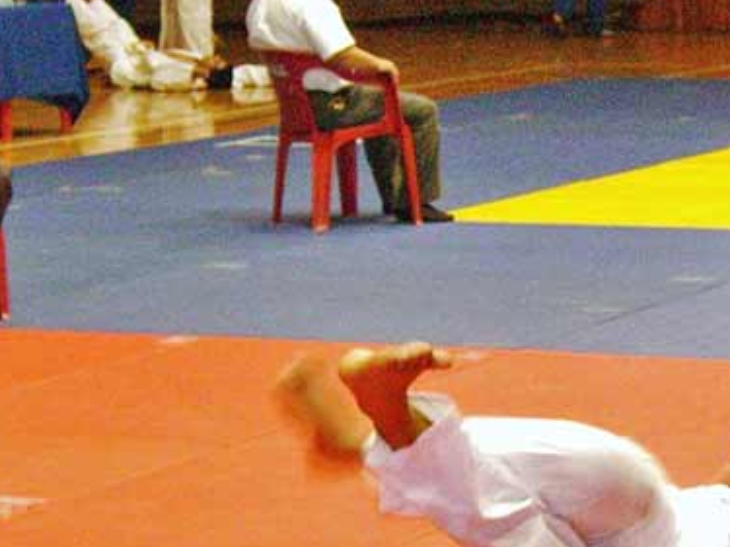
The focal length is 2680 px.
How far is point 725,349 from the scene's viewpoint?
819cm

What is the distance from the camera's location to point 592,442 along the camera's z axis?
431 cm

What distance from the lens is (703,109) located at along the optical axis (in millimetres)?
16147

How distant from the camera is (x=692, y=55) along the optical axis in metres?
20.5

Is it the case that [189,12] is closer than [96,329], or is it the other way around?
[96,329]

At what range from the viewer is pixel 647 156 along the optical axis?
13.8 metres

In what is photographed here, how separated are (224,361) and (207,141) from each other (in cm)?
658

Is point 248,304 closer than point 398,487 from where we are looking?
No

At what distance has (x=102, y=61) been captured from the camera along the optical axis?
1790 cm

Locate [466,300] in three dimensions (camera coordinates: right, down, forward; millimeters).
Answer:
(348, 94, 9197)

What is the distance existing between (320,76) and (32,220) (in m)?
1.49

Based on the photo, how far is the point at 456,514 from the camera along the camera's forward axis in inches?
164

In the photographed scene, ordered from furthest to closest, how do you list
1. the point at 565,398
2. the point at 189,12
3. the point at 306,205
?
the point at 189,12 > the point at 306,205 > the point at 565,398

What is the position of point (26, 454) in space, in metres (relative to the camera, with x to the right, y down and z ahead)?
(-0.86, 0.46, 6.82)

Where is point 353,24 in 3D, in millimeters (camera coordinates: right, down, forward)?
(-104, -2229, 23981)

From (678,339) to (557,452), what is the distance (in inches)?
164

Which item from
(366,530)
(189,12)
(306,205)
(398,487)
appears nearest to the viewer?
(398,487)

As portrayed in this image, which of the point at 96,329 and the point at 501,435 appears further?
the point at 96,329

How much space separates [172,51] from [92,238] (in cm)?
712

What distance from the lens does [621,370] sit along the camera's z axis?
25.6 ft

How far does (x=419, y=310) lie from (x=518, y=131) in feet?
20.0

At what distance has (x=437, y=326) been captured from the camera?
8.70m

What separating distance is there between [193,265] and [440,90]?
7.40 metres
